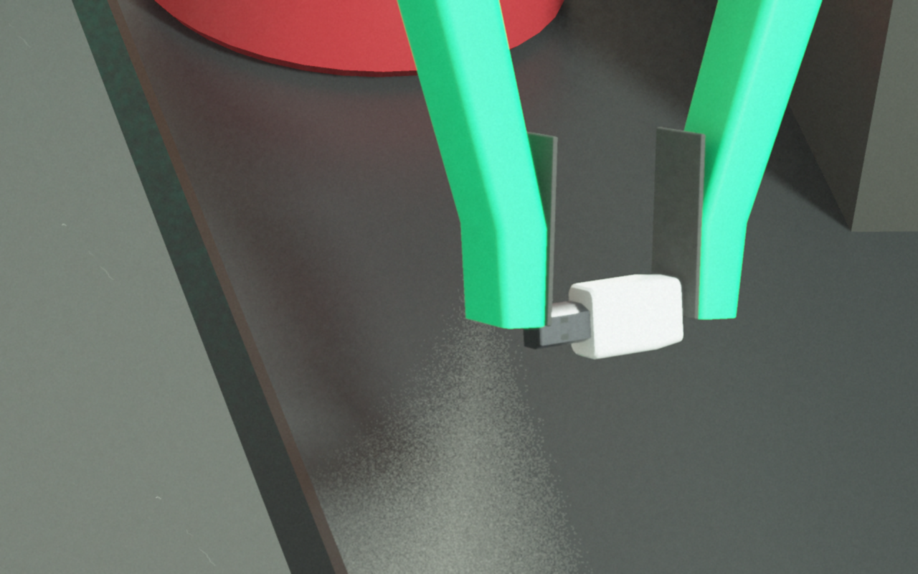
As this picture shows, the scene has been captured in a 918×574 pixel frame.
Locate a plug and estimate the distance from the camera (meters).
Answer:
(614, 317), 0.763 meters

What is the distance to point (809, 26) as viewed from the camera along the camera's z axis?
0.77 metres

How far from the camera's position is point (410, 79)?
1015 millimetres

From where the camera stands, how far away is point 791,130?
3.319 ft

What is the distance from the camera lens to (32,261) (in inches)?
86.33

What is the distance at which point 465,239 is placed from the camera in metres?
0.76

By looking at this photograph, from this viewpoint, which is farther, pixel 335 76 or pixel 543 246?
pixel 335 76

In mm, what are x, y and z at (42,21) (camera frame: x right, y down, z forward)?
(-271, -173, 2438)

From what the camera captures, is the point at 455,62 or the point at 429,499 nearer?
the point at 455,62

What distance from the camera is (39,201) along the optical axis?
2.25m

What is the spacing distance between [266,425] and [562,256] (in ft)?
0.34

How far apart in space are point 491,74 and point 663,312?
0.220 feet

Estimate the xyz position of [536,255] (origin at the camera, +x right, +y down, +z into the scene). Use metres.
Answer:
(0.016, -0.006, 0.748)

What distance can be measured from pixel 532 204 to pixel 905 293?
224mm

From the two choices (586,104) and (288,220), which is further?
(586,104)

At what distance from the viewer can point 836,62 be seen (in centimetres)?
98.1

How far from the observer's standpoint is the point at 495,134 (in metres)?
0.74

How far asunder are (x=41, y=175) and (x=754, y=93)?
1541mm
